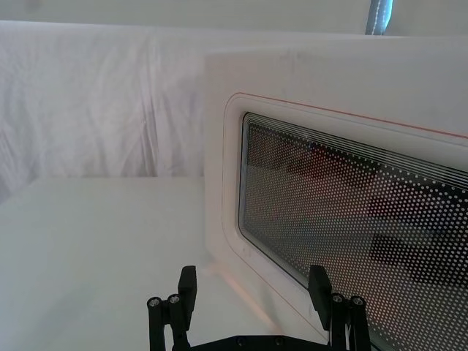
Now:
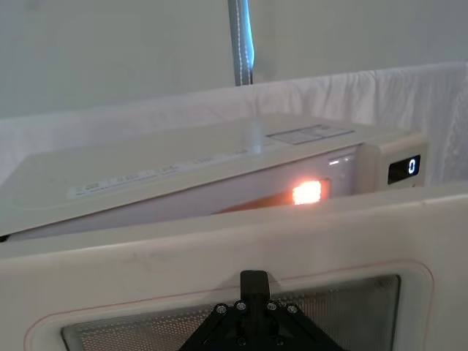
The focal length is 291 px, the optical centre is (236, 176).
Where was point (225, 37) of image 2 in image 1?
out of view
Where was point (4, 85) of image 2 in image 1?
[178, 13]
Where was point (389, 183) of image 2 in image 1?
out of view
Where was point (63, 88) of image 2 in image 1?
[217, 22]
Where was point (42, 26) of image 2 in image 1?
out of view
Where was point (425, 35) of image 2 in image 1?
out of view
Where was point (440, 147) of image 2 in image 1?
out of view
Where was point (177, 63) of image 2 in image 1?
[314, 15]
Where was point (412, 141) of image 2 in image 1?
out of view
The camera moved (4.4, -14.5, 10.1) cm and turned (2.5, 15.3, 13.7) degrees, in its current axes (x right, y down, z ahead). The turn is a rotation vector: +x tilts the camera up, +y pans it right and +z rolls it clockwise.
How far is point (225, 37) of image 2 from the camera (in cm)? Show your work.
In image 1: out of view, so can't triangulate
Estimated depth ≈ 80.3 cm
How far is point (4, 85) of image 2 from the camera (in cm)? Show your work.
In image 1: (178, 13)
Lens distortion: small
Without the rotation = (178, 13) rotated by (-2.5, -15.3, -13.7) degrees = (53, 41)
Shift in x = 53 - 4 = 49 px
Pixels from centre = 53 - 236 = -183 px
Depth = (focal length × move right - pixels from centre × move ahead) / shift = (291 × 4.4 - (-183) × 10.1) / 49 = (1280.4 - (-1848.3)) / 49 = 3128.7 / 49 = 63.9 cm
